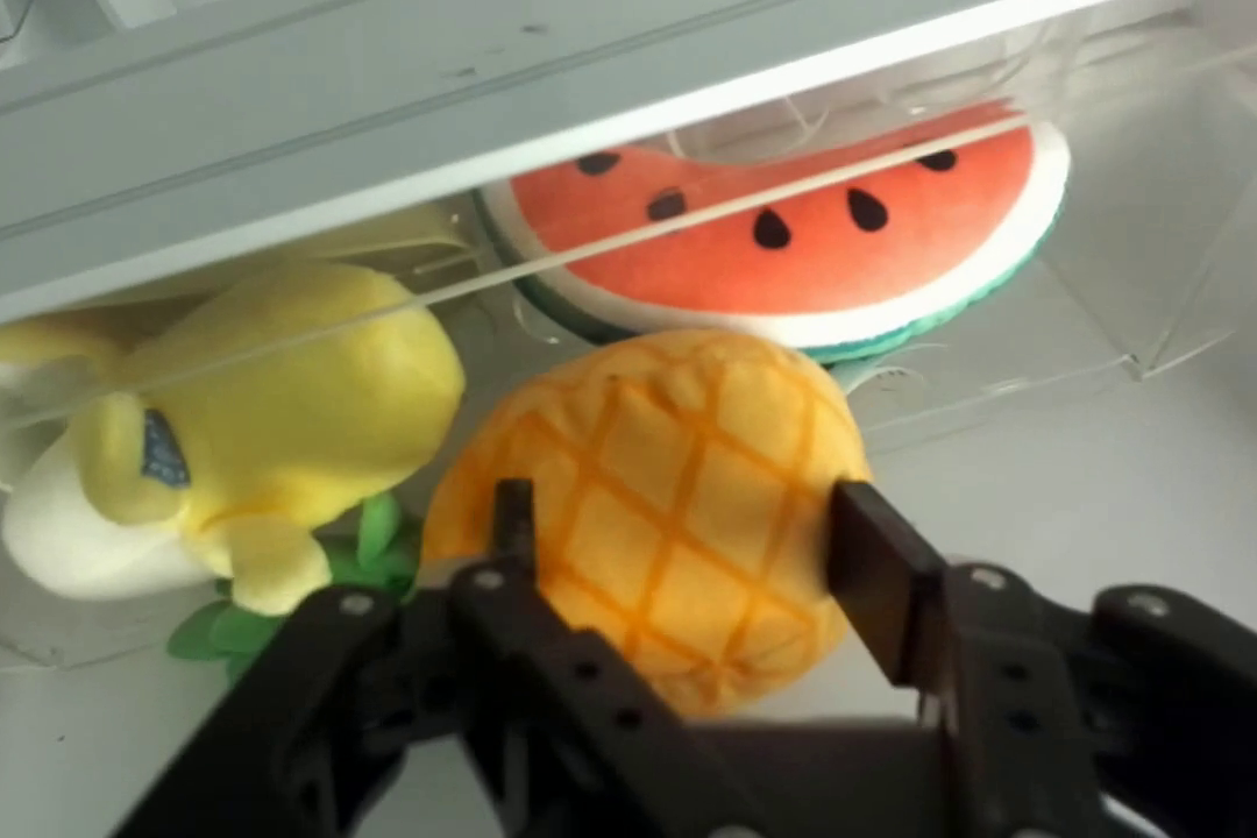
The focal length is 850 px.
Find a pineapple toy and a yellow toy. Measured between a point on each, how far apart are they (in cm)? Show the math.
Pineapple toy: pixel (680, 440), depth ≈ 16.1 cm
Yellow toy: pixel (265, 423), depth ≈ 17.2 cm
Difference in the image plane ≈ 8.1 cm
Depth difference = 17.2 - 16.1 = 1.1 cm
Total distance = √(difference in the image plane² + depth difference²) = √(8.1² + 1.1²) = 8.2 cm
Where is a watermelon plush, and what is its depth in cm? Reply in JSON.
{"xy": [840, 269], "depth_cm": 17.6}
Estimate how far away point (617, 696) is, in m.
0.09
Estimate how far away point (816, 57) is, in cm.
13.4
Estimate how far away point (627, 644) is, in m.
0.16
